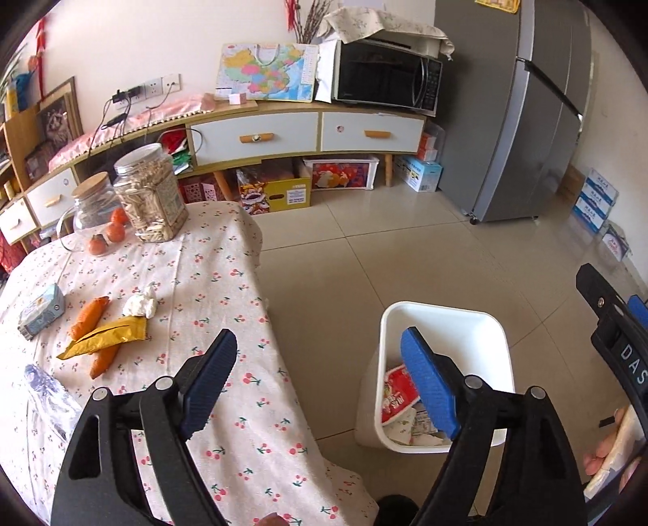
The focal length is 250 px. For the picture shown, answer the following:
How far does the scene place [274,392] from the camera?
22.3 cm

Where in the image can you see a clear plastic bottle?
[48, 398]

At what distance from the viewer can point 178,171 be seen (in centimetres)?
74.8

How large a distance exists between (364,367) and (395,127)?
924 millimetres

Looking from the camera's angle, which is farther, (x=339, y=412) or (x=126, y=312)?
(x=339, y=412)

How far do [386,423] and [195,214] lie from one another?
1.683 ft

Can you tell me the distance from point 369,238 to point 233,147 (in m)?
0.602

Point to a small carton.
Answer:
[41,309]

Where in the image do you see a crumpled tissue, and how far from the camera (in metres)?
[139, 305], 0.243 metres

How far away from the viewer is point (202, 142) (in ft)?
2.441

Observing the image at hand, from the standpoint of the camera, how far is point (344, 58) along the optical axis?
61.7 centimetres

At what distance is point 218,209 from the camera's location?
427mm

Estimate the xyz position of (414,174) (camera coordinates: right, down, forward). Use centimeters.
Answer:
(48.6, -47.6, 114.6)

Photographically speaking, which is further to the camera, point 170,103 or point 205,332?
point 170,103

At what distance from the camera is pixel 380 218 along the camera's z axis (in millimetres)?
978

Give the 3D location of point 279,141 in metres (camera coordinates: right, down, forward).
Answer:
(-0.147, -0.473, 0.839)

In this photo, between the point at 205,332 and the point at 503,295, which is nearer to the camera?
the point at 205,332

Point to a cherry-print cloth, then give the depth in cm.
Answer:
(211,283), 31.2 cm

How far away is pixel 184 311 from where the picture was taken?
27.4 centimetres

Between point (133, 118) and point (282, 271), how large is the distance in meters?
0.831

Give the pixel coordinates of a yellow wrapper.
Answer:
(105,342)

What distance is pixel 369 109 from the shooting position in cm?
82.6
